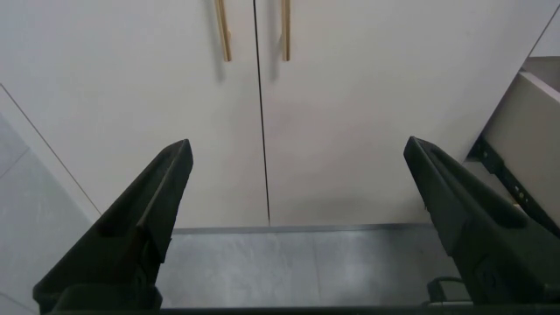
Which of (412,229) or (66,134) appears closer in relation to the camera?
(66,134)

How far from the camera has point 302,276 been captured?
0.765 m

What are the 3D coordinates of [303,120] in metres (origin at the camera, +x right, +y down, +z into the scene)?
(0.043, -0.070, 0.500)

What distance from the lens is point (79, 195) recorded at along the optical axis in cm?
60.2

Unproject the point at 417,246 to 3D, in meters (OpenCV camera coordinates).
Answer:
(0.396, 0.244, 0.811)

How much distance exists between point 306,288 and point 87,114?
627 mm

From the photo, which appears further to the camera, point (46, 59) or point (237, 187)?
point (237, 187)

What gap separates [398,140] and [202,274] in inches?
23.35

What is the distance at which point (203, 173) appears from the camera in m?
0.581

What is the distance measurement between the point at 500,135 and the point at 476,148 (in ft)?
0.187

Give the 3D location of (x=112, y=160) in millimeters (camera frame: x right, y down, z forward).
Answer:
(-315, 0, 542)

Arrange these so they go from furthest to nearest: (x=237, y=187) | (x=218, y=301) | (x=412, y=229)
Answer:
1. (x=412, y=229)
2. (x=218, y=301)
3. (x=237, y=187)

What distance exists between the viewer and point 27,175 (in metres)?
0.502

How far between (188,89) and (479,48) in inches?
17.40

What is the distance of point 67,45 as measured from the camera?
389mm

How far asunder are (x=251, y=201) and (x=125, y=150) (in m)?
0.278

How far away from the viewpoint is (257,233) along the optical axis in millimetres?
851

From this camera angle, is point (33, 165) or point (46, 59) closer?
point (46, 59)

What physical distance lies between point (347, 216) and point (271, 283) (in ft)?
0.880

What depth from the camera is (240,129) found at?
508 millimetres

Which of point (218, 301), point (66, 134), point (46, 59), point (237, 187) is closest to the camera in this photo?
point (46, 59)

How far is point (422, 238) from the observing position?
0.826 metres

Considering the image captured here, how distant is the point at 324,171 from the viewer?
593 mm
